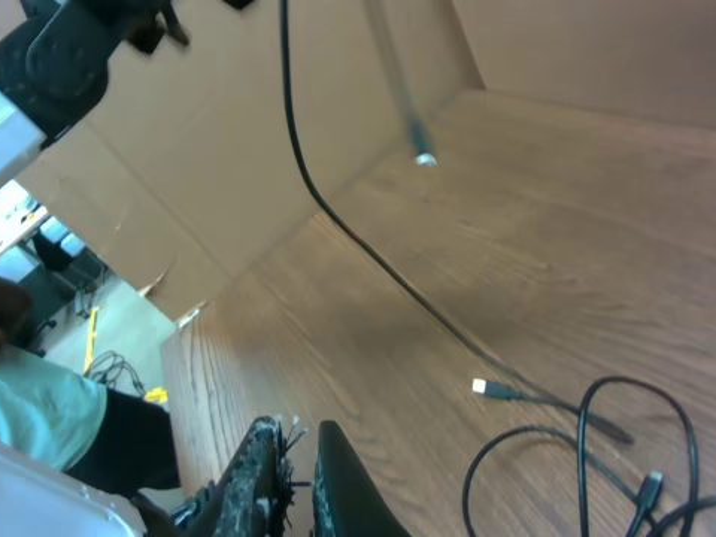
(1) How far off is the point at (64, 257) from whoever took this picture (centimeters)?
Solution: 129.0 centimeters
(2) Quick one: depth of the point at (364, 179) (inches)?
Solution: 37.7 inches
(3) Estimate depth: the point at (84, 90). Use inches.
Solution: 11.0 inches
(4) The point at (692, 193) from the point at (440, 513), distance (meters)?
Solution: 0.439 meters
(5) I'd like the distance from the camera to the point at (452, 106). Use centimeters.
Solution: 97.6 centimeters
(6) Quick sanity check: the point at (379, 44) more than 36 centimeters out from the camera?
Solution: Yep
